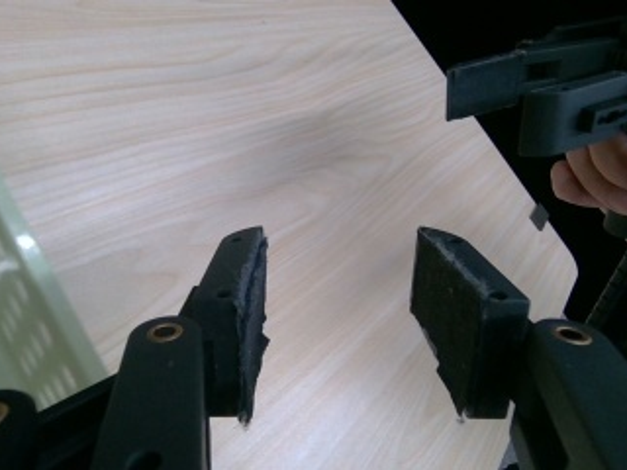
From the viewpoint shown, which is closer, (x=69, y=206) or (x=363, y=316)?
(x=69, y=206)

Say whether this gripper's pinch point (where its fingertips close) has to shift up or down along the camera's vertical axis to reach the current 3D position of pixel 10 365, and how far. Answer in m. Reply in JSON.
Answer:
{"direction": "down", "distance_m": 0.046}

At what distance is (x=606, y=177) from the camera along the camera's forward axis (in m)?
0.220

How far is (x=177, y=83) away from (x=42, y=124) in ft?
0.307

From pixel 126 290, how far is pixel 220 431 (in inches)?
3.30

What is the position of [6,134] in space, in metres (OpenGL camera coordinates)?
(-0.154, 0.051, -0.207)

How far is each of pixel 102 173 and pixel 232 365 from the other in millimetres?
192

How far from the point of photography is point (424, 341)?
315mm

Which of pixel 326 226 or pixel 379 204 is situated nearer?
pixel 326 226

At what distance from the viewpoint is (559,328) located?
68mm

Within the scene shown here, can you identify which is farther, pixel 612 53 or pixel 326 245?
pixel 326 245

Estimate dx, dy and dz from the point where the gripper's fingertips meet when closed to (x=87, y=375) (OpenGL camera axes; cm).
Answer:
(-6.9, -3.2, 0.0)

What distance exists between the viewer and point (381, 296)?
31.0cm

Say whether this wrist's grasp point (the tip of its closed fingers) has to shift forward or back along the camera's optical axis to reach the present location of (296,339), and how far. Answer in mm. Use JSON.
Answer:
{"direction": "forward", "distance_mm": 141}

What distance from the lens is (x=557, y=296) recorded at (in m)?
0.463

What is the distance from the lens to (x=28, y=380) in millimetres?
159

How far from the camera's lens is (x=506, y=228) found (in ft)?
1.522

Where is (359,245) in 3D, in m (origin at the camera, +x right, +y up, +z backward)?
(0.034, -0.008, -0.320)

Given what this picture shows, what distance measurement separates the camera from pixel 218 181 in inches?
10.61

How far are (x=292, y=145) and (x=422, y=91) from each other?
0.235 m

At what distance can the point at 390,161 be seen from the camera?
390 millimetres

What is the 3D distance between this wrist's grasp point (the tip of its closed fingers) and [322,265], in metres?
0.178

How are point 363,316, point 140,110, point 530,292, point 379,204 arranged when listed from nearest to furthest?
point 140,110 < point 363,316 < point 379,204 < point 530,292

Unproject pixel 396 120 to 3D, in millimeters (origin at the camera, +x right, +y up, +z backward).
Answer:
(83, 115, -427)

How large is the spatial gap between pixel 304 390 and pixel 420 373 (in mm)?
99

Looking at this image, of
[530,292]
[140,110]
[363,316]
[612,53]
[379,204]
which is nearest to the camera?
[612,53]

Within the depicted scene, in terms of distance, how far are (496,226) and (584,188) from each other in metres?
0.220
